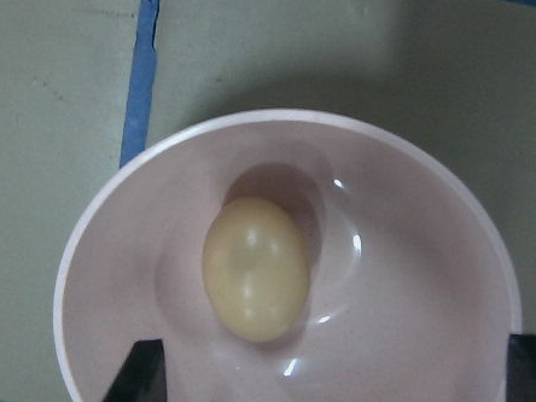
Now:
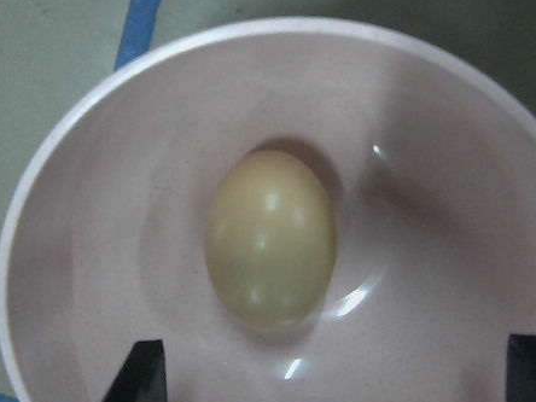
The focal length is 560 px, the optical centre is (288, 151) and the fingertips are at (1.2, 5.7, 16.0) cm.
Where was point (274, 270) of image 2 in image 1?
[261, 290]
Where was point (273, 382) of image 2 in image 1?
[279, 378]
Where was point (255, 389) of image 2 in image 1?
[265, 386]
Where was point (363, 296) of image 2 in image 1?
[341, 301]
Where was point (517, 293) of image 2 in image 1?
[461, 291]
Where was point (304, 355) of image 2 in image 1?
[299, 355]
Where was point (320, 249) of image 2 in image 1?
[295, 270]
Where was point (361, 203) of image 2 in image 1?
[330, 227]
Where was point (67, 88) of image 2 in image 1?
[86, 157]
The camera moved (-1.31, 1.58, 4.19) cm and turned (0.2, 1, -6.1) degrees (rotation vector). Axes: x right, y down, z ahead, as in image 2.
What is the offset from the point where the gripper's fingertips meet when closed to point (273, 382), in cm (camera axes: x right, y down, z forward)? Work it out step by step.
Same point in image 1: (279, 378)
Lens distortion: small
With the camera's turn undone = (279, 378) rotated by (-0.2, -1, 6.1) degrees = (245, 378)
Shift in x = 245 - 273 = -28 px
Pixels from centre = 245 - 288 = -43 px
Depth = (focal length × move right - pixels from centre × move ahead) / shift = (560 × (-1.31) - (-43) × 4.19) / (-28) = (-733.6 - (-180.17)) / (-28) = -553.43 / (-28) = 19.8 cm
Right of the camera = (x - centre x) × depth / focal length = (273 - 288) × 19.8 / 560 = -0.5 cm
Down from the camera = (y - centre y) × depth / focal length = (382 - 151) × 19.8 / 560 = 8.2 cm
From the fingertips = (right, down, depth) - fingertips = (-0.5, 8.2, 19.8) - (1.2, 5.7, 16.0) = (-1.7, 2.5, 3.8) cm
Between the fingers? no
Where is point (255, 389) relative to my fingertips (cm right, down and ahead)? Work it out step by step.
Same point in image 1: (265, 386)
Lens distortion: small
With the camera's turn undone = (265, 386) rotated by (-0.2, -1, 6.1) degrees = (230, 384)
Shift in x = 230 - 255 = -25 px
Pixels from centre = 230 - 288 = -58 px
Depth = (focal length × move right - pixels from centre × move ahead) / shift = (560 × (-1.31) - (-58) × 4.19) / (-25) = (-733.6 - (-243.02)) / (-25) = -490.58 / (-25) = 19.6 cm
Right of the camera = (x - centre x) × depth / focal length = (255 - 288) × 19.6 / 560 = -1.2 cm
Down from the camera = (y - centre y) × depth / focal length = (389 - 151) × 19.6 / 560 = 8.3 cm
From the fingertips = (right, down, depth) - fingertips = (-1.2, 8.3, 19.6) - (1.2, 5.7, 16.0) = (-2.4, 2.6, 3.6) cm
Between the fingers? no
